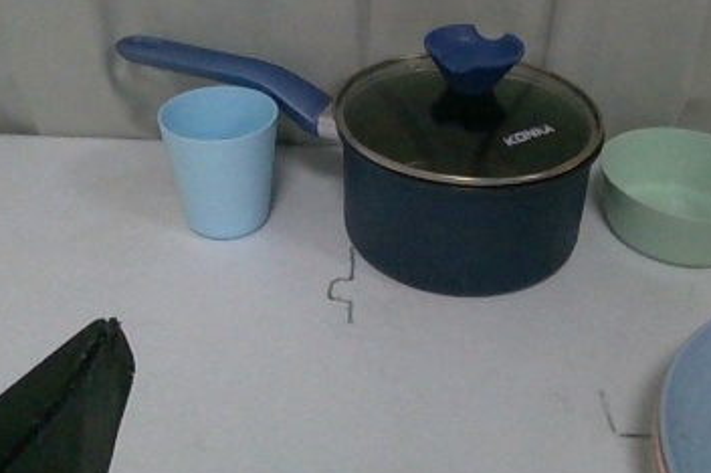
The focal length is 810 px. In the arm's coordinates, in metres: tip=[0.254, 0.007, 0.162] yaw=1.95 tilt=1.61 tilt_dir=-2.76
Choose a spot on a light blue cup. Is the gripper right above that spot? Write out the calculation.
Light blue cup: pixel (213, 197)
Going straight down, the gripper lands: below the picture
Gap right in the picture ≈ -0.101 m
Gap up in the picture ≈ 0.374 m
Picture right, in the arm's axes = (cos(yaw), sin(yaw)) = (cos(1.95), sin(1.95)) = (-0.370, 0.929)
Picture up, in the arm's axes = (-sin(yaw), cos(yaw)) = (-0.929, -0.370)
Move = gap right × picture right + gap up × picture up = -0.101 × (-0.370, 0.929) + 0.374 × (-0.929, -0.370) = (-0.310, -0.232) m
Target = tip + move = (0.254, 0.007) + (-0.310, -0.232) = (-0.056, -0.225) m
Distance to move = √((-0.310)² + (-0.232)²) = 0.387 m
Lined up (within 0.02 m)? 0.387 ≥ 0.02, so no
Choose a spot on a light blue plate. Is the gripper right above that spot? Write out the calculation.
Light blue plate: pixel (705, 403)
Going straight down, the gripper lands: below the picture
Gap right in the picture ≈ 0.173 m
Gap up in the picture ≈ 0.224 m
Picture right, in the arm's axes = (cos(yaw), sin(yaw)) = (cos(1.95), sin(1.95)) = (-0.370, 0.929)
Picture up, in the arm's axes = (-sin(yaw), cos(yaw)) = (-0.929, -0.370)
Move = gap right × picture right + gap up × picture up = 0.173 × (-0.370, 0.929) + 0.224 × (-0.929, -0.370) = (-0.272, 0.078) m
Target = tip + move = (0.254, 0.007) + (-0.272, 0.078) = (-0.018, 0.085) m
Distance to move = √((-0.272)² + 0.078²) = 0.283 m
Lined up (within 0.02 m)? 0.283 ≥ 0.02, so no
